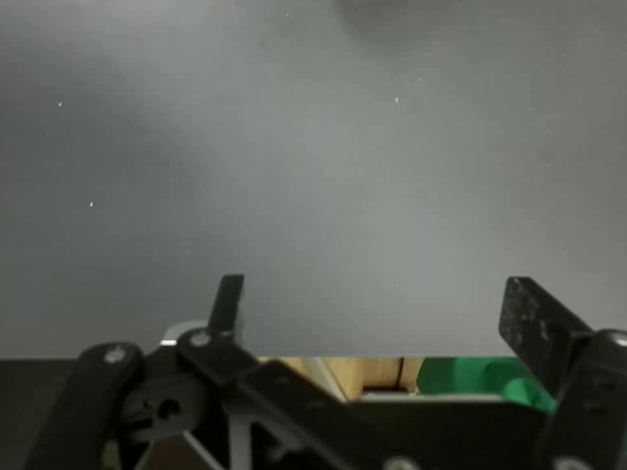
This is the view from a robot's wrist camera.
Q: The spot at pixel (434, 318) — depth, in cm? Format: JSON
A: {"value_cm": 46.0}
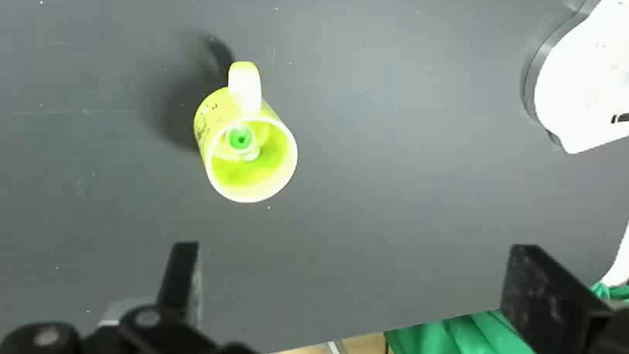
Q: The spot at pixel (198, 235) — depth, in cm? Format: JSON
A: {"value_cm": 64.6}
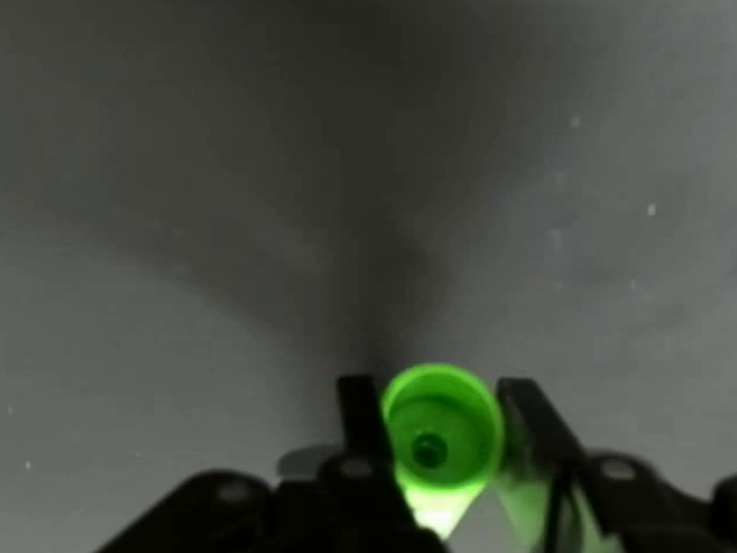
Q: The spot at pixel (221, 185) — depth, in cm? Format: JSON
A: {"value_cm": 16.2}
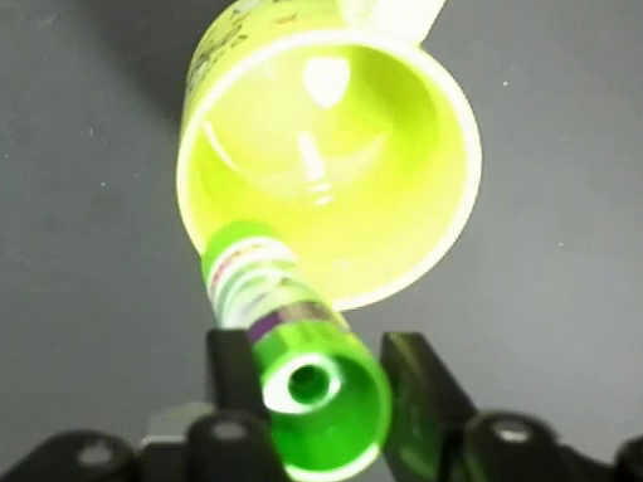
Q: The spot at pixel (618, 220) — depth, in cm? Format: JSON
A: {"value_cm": 39.5}
